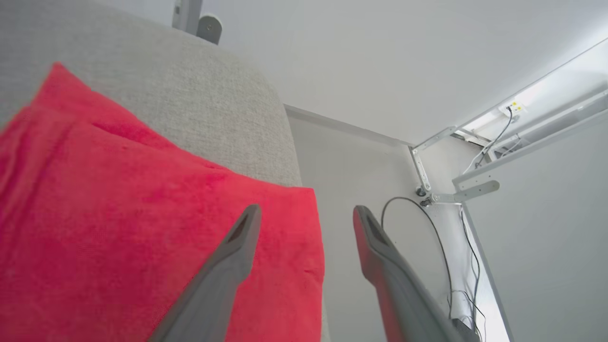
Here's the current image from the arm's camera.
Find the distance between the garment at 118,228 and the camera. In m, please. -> Maybe 0.157m.
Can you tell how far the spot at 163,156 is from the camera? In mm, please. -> The spot at 163,156 sits about 196mm away.
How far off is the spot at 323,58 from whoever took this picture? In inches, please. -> 22.9in or so.
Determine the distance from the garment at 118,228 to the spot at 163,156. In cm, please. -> That's roughly 6.5cm.
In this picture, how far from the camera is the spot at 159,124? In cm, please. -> 20.8cm, roughly.
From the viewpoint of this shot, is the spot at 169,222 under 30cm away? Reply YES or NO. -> YES
